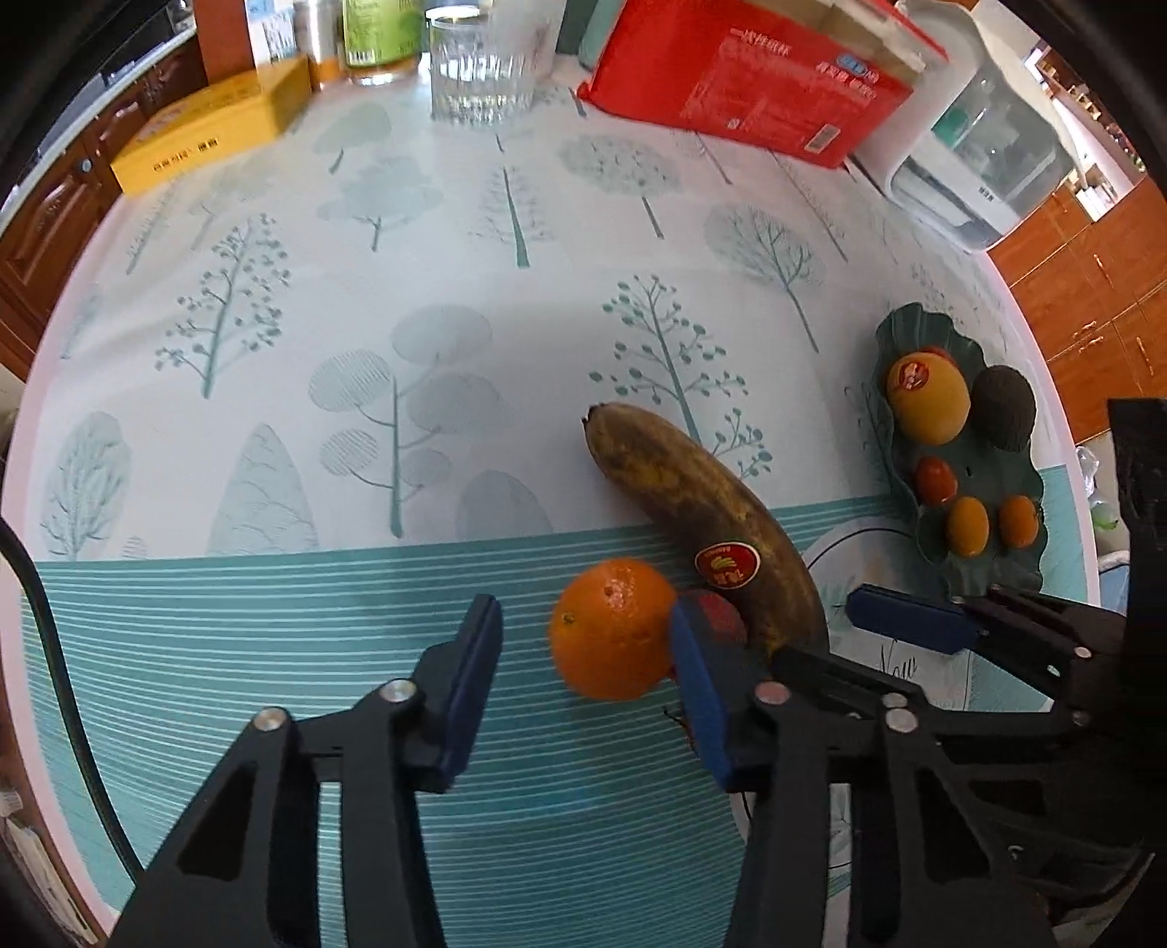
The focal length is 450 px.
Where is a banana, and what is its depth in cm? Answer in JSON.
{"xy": [686, 491], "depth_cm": 15.3}
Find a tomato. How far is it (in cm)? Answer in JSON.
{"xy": [933, 478], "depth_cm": 19.6}
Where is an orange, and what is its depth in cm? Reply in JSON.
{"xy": [610, 620], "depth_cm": 12.7}
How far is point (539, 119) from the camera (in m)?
0.248
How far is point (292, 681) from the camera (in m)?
0.134
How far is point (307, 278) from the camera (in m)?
0.177
